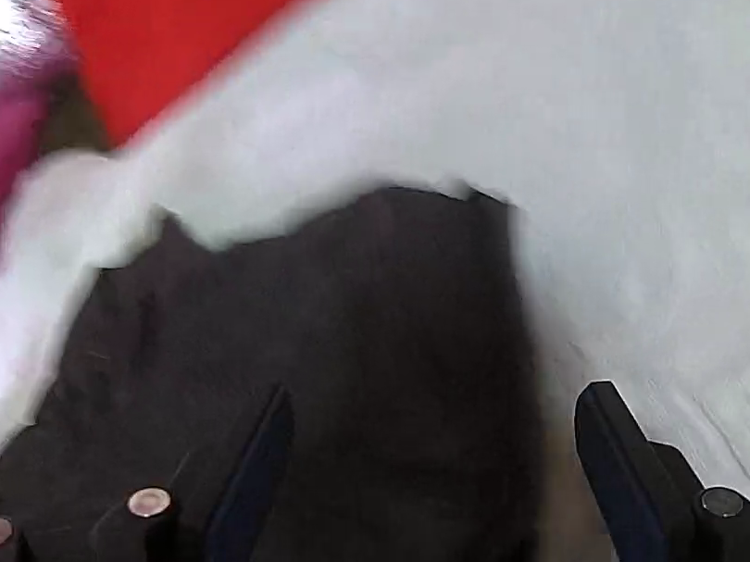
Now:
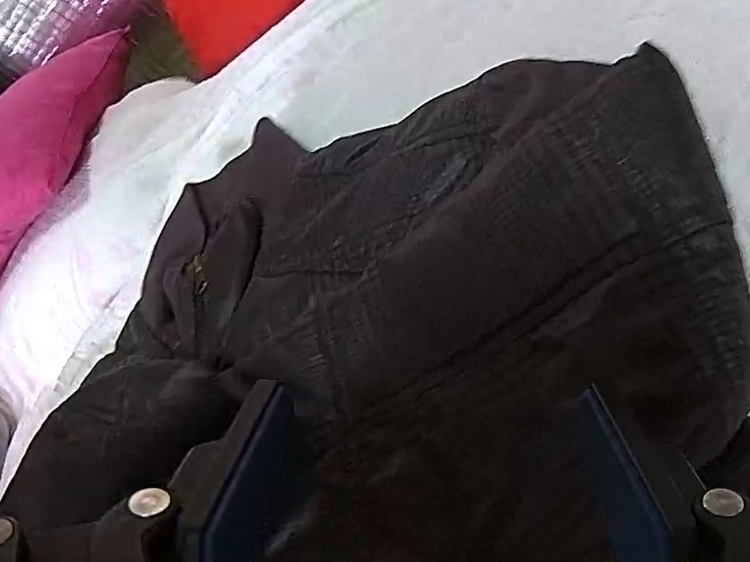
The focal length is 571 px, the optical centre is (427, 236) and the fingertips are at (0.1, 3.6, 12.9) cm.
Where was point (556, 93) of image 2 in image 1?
[404, 227]
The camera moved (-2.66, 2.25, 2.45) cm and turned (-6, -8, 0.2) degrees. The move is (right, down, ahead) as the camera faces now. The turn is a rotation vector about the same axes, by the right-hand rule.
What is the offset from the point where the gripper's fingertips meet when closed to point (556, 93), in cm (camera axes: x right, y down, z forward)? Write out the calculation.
Same point in image 1: (404, 227)
Lens distortion: too large to triangulate
Estimated depth ≈ 20.6 cm
Right of the camera ≈ 4.9 cm
Down from the camera ≈ -5.4 cm
From the fingertips = (right, down, depth) - fingertips = (4.9, -5.4, 20.6) - (0.1, 3.6, 12.9) = (4.8, -9.0, 7.7) cm
Is that point where the fingertips would close? no
